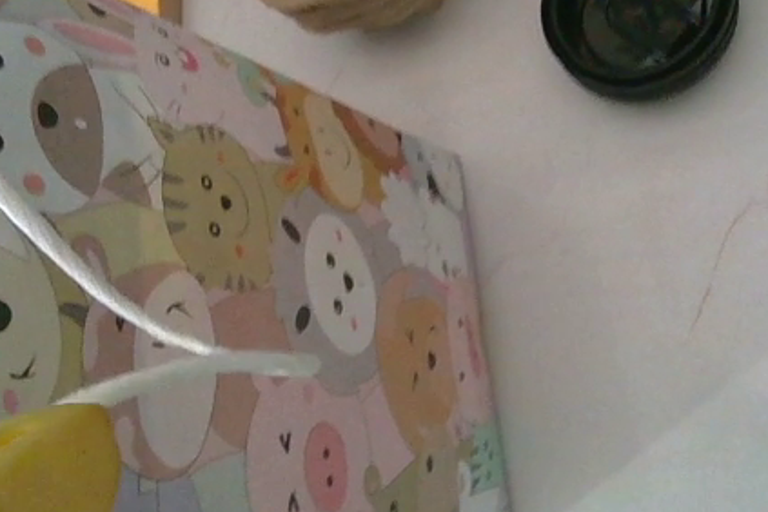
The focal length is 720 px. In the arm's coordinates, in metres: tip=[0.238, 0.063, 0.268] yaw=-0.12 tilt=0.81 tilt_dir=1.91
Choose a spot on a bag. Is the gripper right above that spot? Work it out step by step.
Bag: at (302, 298)
Spot straight below the gripper: (712, 386)
Offset right in the picture: about -0.107 m
Offset up in the picture: about 0.030 m
Picture right, in the arm's axes = (cos(yaw), sin(yaw)) = (cos(-0.12), sin(-0.12)) = (0.993, -0.120)
Picture up, in the arm's axes = (-sin(yaw), cos(yaw)) = (0.120, 0.993)
Move = offset right * picture right + offset up * picture up = -0.107 * (0.993, -0.120) + 0.030 * (0.120, 0.993) = (-0.103, 0.043) m
New position = tip + move = (0.238, 0.063) + (-0.103, 0.043) = (0.135, 0.106) m
Length of the move = sqrt((-0.103)^2 + 0.043^2) = 0.112 m
Lined up (within 0.02 m)? 0.112 >= 0.02, so no
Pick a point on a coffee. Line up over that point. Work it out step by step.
Coffee: at (640, 2)
Spot straight below the gripper: (712, 386)
Offset right in the picture: about -0.018 m
Offset up in the picture: about 0.180 m
Picture right, in the arm's axes = (cos(yaw), sin(yaw)) = (cos(-0.12), sin(-0.12)) = (0.993, -0.120)
Picture up, in the arm's axes = (-sin(yaw), cos(yaw)) = (0.120, 0.993)
Move = offset right * picture right + offset up * picture up = -0.018 * (0.993, -0.120) + 0.180 * (0.120, 0.993) = (0.004, 0.181) m
New position = tip + move = (0.238, 0.063) + (0.004, 0.181) = (0.242, 0.244) m
Length of the move = sqrt(0.004^2 + 0.181^2) = 0.181 m
Already lined up (within 0.02 m)? 0.181 >= 0.02, so no
